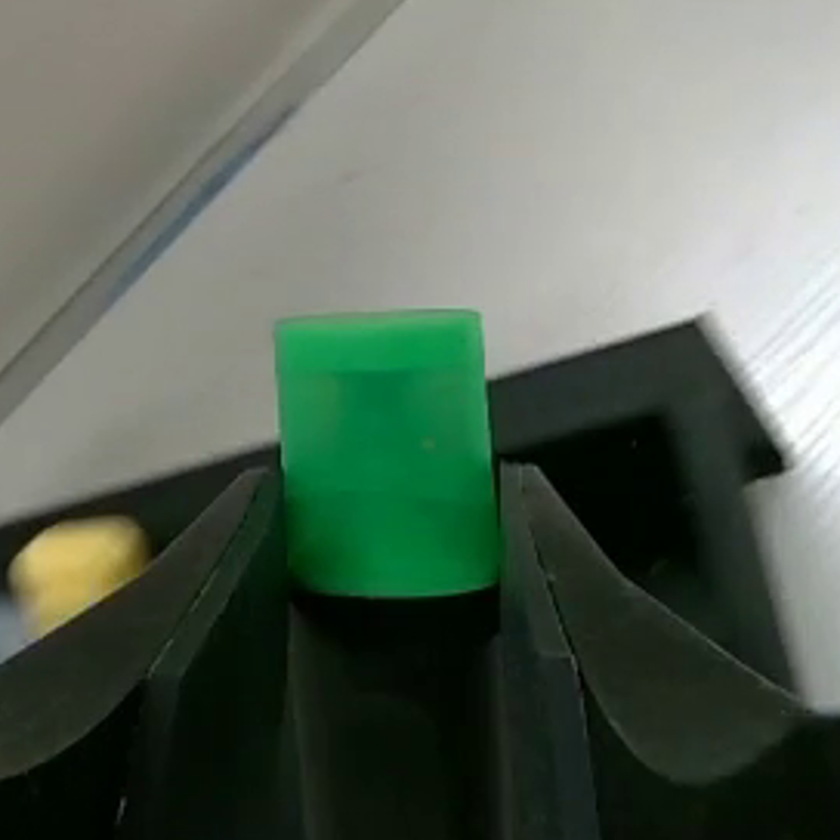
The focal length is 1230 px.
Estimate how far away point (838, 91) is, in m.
0.37
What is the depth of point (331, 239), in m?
0.42
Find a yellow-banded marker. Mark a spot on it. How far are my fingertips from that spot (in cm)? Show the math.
Where the fingertips would meet: at (398, 497), depth ≈ 14.9 cm
Yellow-banded marker: at (75, 563), depth ≈ 23.8 cm
Ahead = object depth - fingertip depth = 23.8 - 14.9 = 8.9 cm
Right of the fingertips ≈ -6.6 cm
Down from the fingertips ≈ 2.5 cm
Total distance = sqrt(ahead^2 + right^2 + down^2) = sqrt(8.9^2 + (-6.6)^2 + 2.5^2) = 11.4 cm
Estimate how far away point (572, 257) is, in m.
0.38
